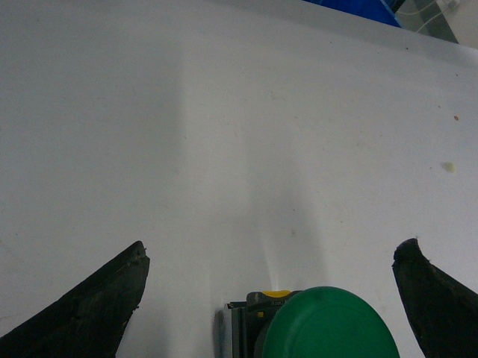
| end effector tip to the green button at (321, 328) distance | 3.5 cm |
